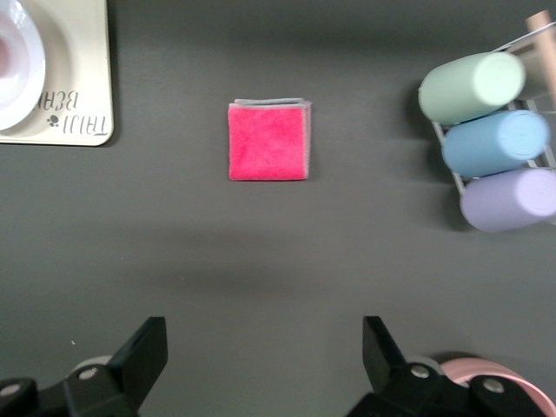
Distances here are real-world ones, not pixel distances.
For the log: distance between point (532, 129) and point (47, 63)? Best guess: 26.9 in.
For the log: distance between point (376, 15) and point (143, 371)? Best guess: 20.7 in.
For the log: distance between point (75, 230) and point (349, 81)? Best guess: 20.5 in.
